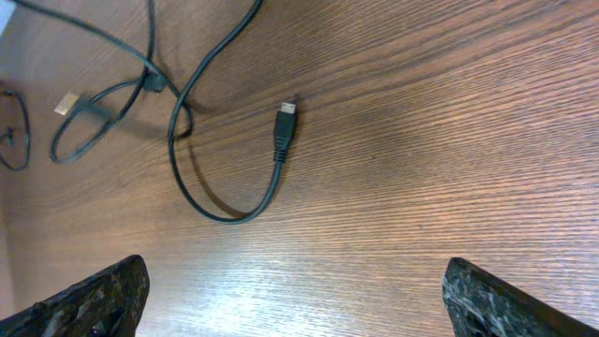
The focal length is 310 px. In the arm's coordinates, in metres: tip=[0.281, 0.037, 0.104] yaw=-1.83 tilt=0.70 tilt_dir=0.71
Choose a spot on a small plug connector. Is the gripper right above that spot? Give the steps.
Small plug connector: pixel (285, 123)
Spot straight below the gripper: (403, 214)
Gap right in the image ≈ -0.084 m
Gap up in the image ≈ 0.059 m
Image right, in the arm's axes = (cos(yaw), sin(yaw)) = (cos(-1.83), sin(-1.83)) = (-0.256, -0.967)
Image up, in the arm's axes = (-sin(yaw), cos(yaw)) = (0.967, -0.256)
Move = gap right × image right + gap up × image up = -0.084 × (-0.256, -0.967) + 0.059 × (0.967, -0.256) = (0.079, 0.066) m
Goal = tip + move = (0.281, 0.037) + (0.079, 0.066) = (0.360, 0.103) m
Distance to move = √(0.079² + 0.066²) = 0.103 m
Lined up (within 0.02 m)? 0.103 ≥ 0.02, so no
